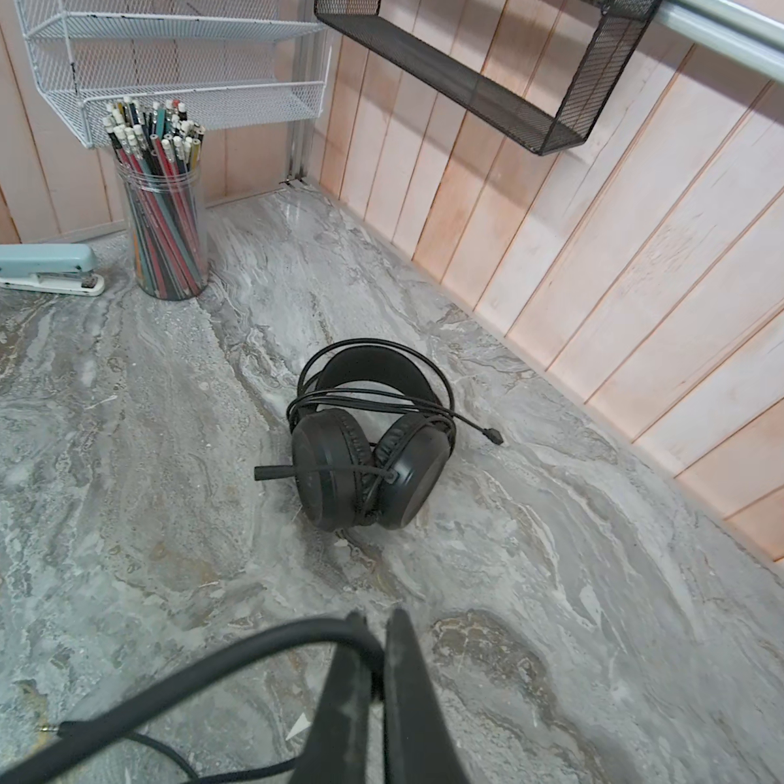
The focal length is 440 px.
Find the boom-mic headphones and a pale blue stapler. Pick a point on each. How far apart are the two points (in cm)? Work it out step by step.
Boom-mic headphones: pixel (367, 468), depth ≈ 35.1 cm
Pale blue stapler: pixel (46, 270), depth ≈ 48.1 cm
Gap in the image plane ≈ 39.6 cm
Depth gap = 48.1 − 35.1 = 13.0 cm
Distance = √(gap in the image plane² + depth gap²) = √(39.6² + 13.0²) = 41.7 cm
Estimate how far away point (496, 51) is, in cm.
53.9
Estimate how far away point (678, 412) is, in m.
0.558
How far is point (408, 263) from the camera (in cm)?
75.5
